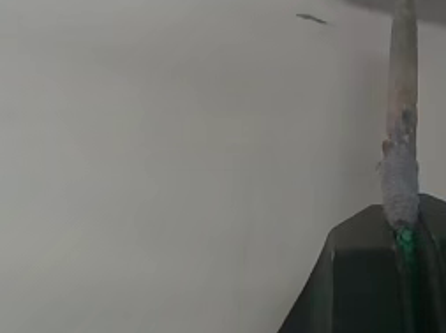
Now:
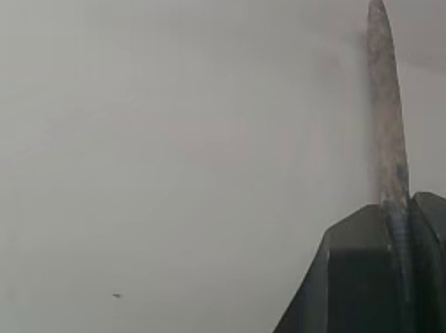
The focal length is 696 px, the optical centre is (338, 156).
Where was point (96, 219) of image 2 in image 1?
out of view
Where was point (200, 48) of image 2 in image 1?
[121, 142]
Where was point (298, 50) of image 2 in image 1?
[226, 140]
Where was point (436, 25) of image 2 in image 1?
[359, 107]
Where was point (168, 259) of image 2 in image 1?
out of view
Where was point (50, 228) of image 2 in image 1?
out of view
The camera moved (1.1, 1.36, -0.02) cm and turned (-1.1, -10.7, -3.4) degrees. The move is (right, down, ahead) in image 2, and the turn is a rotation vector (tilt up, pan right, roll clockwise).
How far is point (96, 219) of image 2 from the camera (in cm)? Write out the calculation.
Same point in image 1: out of view, so can't triangulate
Estimated depth ≈ 11.1 cm
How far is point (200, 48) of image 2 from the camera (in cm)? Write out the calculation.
Same point in image 1: (121, 142)
Lens distortion: small
Corrected for the turn = (121, 142) rotated by (1.1, 10.7, 3.4) degrees = (259, 121)
Disparity in y = 121 − 48 = 73 px
Pixels from centre = 121 − 156 = -35 px
Depth = (focal length × move down − pixels from centre × move ahead) ÷ disparity = (696 × 1.36 − (-35) × (-0.02)) ÷ 73 = (946.56 − 0.7) ÷ 73 = 945.86 ÷ 73 = 13.0 cm
